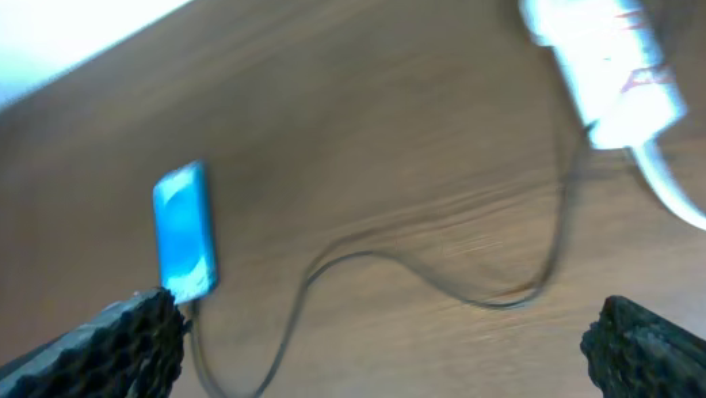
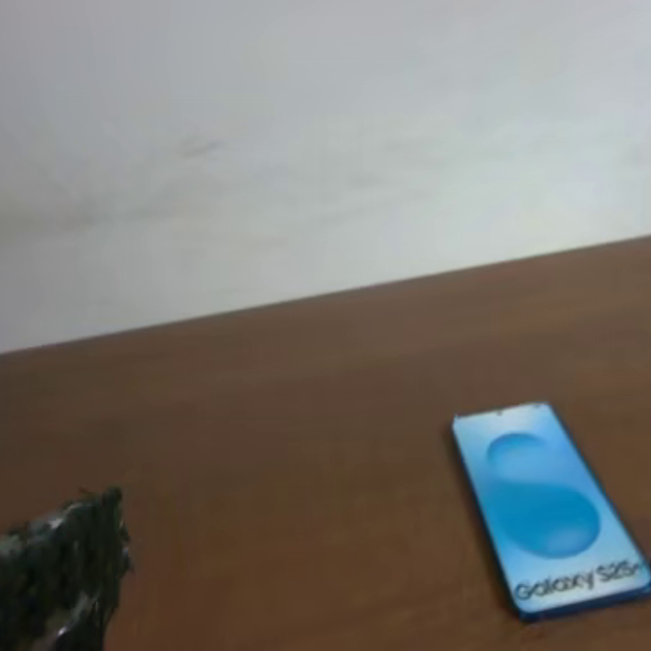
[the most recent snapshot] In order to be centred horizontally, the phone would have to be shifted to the left.
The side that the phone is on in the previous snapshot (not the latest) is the left.
